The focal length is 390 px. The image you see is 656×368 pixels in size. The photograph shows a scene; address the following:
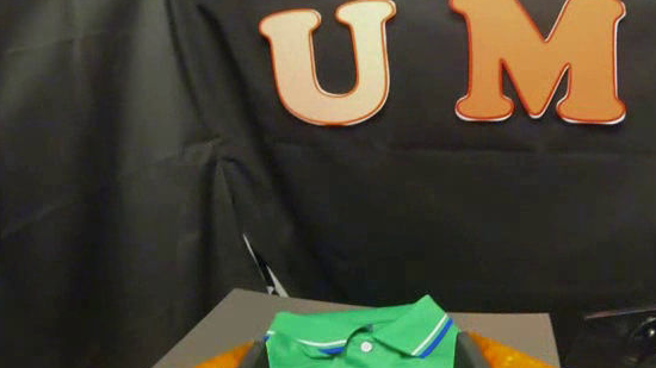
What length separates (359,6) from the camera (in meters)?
0.831

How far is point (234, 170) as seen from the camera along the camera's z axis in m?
1.149

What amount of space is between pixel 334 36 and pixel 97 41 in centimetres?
58.3

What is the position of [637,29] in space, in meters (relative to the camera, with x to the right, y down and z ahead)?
(0.669, -0.402, 0.589)

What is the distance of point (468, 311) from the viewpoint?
3.370 ft

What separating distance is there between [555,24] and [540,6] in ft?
0.180

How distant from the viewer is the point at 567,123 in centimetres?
74.3

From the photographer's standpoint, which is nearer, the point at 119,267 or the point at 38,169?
the point at 38,169

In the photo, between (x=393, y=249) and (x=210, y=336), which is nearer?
(x=210, y=336)

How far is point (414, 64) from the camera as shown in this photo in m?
0.838

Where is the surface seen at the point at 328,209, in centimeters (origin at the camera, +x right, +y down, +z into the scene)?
(0.1, 8.0, 109.3)

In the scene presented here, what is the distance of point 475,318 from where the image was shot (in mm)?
410

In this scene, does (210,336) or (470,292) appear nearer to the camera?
(210,336)

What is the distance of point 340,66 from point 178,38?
1.522ft

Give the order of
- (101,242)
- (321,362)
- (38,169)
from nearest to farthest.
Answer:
(321,362) < (38,169) < (101,242)

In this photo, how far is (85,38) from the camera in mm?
728

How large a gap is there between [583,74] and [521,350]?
0.689 m

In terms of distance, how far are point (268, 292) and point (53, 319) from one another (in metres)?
0.789

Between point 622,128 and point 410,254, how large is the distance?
2.184 ft

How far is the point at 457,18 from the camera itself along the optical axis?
0.756 meters

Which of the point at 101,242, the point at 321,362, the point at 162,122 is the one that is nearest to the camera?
the point at 321,362

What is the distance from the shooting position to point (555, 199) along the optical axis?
812 mm

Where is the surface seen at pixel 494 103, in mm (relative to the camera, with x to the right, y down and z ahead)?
(367, -210, 797)
